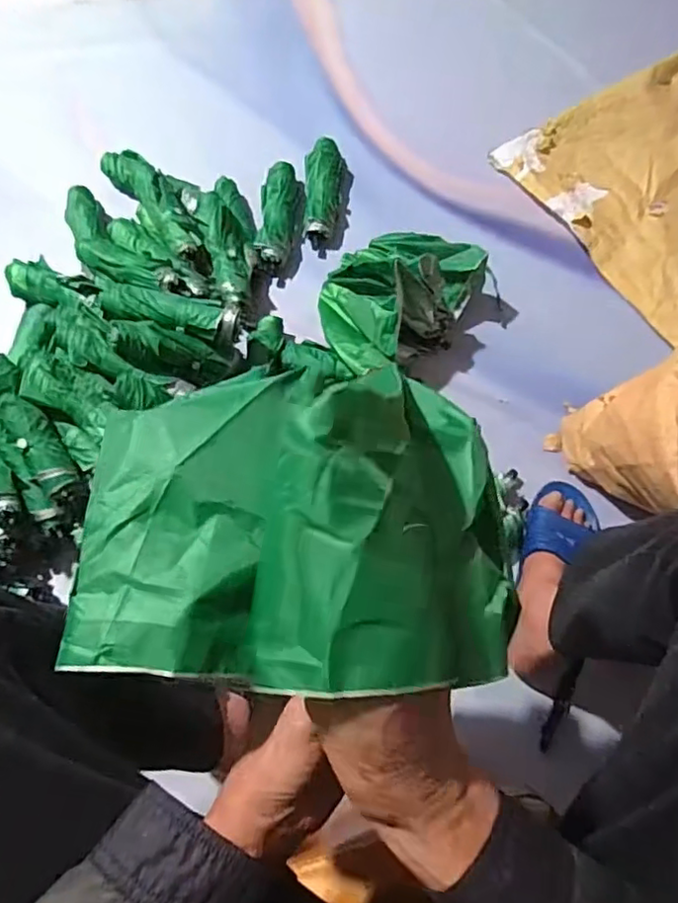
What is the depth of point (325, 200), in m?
1.06
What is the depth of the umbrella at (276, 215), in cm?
108.0
